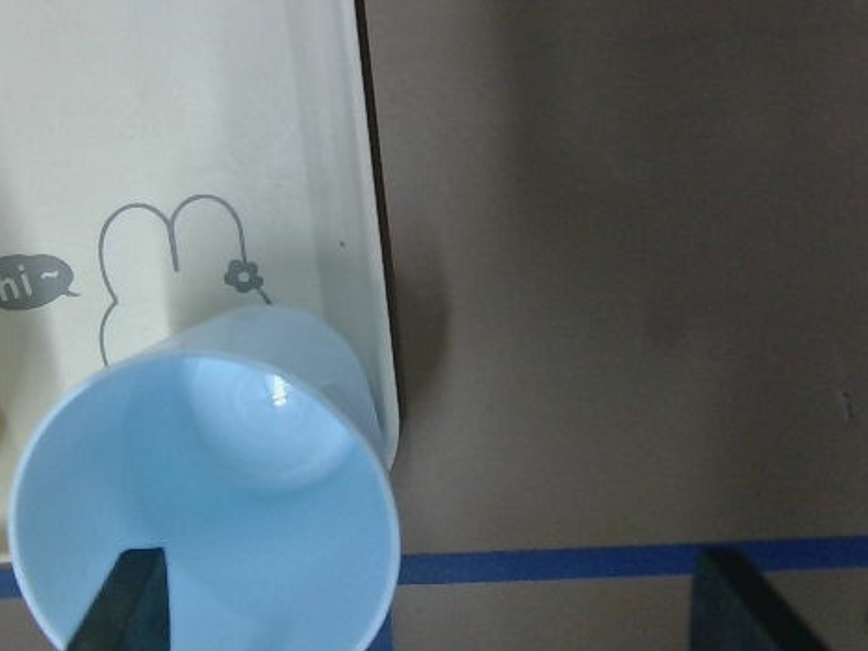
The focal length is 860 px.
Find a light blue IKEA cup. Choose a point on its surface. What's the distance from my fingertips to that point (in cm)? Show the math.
Where the fingertips would meet: pixel (438, 566), depth ≈ 16.0 cm
Light blue IKEA cup: pixel (225, 449), depth ≈ 24.7 cm
Forward = object depth − fingertip depth = 24.7 − 16.0 = 8.7 cm
Right of the fingertips ≈ -5.5 cm
Down from the fingertips ≈ -0.2 cm
Total distance = √(forward² + right² + down²) = √(8.7² + (-5.5)² + (-0.2)²) = 10.3 cm
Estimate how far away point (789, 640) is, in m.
0.12
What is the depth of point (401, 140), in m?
0.23
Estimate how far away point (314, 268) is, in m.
0.24
